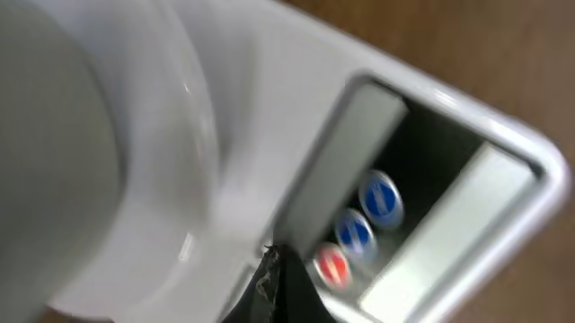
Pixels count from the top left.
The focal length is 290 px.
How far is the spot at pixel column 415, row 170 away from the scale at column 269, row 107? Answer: 4.5 cm
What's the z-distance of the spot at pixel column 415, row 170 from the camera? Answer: 8.0 cm
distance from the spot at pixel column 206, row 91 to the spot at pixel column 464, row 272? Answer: 9.2 cm
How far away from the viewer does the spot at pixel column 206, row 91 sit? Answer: 8.3 cm
